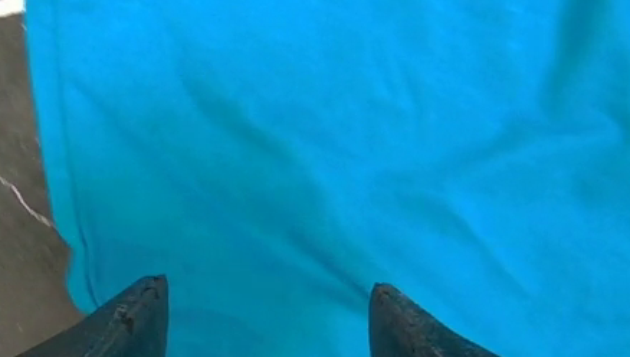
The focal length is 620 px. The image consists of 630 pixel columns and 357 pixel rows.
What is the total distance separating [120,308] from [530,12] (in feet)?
0.48

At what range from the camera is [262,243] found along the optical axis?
7.55 inches

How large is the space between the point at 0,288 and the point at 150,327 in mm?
89

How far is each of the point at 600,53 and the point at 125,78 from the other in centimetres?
14.2

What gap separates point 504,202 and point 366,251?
1.84 inches

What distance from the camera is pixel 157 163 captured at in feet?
0.61

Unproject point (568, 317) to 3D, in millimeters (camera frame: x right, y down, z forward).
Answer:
(82, 46, 205)

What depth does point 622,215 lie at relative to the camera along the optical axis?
0.20 m

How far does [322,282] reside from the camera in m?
0.20

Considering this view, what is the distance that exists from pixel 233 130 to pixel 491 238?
0.288 feet

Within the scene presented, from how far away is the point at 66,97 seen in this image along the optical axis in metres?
0.18

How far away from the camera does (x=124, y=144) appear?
0.19 m

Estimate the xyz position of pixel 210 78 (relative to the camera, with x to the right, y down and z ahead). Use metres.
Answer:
(-0.031, -0.029, 0.183)

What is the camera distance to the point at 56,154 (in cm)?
18.6

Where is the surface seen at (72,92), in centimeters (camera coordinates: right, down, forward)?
(-7.3, -2.6, 18.3)

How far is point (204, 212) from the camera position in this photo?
18.9cm

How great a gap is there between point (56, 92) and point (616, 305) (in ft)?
0.62

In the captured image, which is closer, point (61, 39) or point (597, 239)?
point (61, 39)

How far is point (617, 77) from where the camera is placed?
0.20m
